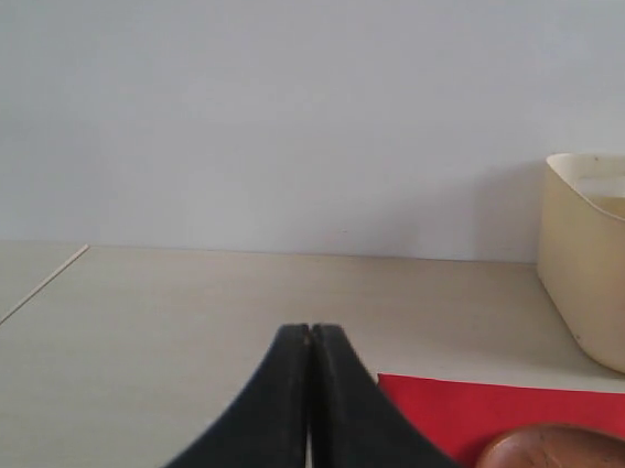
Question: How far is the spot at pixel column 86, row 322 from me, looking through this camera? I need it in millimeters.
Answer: 561 millimeters.

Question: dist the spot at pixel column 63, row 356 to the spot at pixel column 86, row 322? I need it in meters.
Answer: 0.059 meters.

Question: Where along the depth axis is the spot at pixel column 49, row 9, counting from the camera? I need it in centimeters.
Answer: 60.2 centimeters.

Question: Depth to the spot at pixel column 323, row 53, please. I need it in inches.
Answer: 23.3 inches.

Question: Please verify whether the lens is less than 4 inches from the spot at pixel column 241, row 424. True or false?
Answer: True.

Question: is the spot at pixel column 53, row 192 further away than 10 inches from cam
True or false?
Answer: True.

